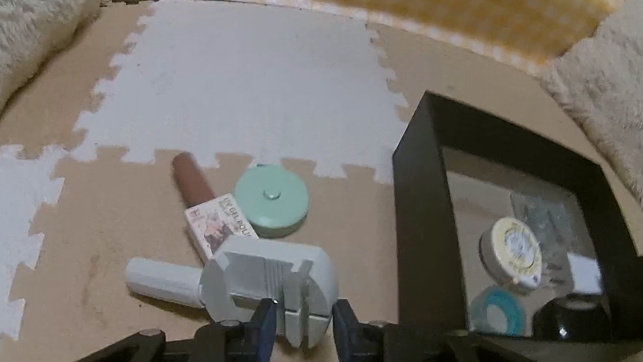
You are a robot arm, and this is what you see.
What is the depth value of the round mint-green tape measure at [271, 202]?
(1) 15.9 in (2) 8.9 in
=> (2)
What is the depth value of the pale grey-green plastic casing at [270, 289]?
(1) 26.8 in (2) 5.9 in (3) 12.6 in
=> (2)
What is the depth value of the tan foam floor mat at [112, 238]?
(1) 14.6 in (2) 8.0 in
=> (2)
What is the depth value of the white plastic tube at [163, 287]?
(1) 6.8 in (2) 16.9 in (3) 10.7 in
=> (1)
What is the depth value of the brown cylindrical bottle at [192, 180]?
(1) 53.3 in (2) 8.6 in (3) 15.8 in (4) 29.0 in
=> (2)
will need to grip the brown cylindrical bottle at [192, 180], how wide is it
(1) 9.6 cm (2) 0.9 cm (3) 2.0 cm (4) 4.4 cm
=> (3)
